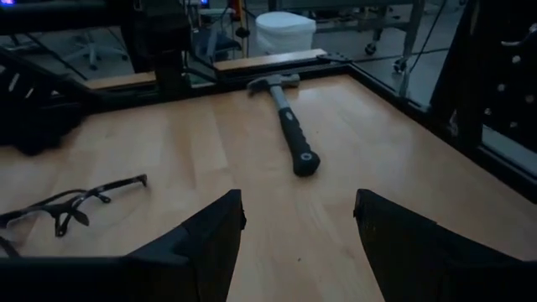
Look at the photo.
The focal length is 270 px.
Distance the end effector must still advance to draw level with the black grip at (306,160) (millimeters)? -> 209 millimeters or so.
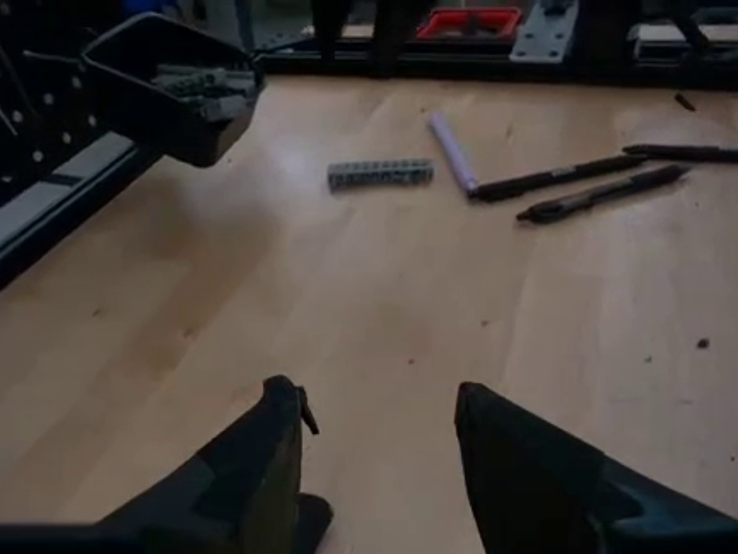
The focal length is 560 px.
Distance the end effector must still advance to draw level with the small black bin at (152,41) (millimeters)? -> 378 millimeters or so.
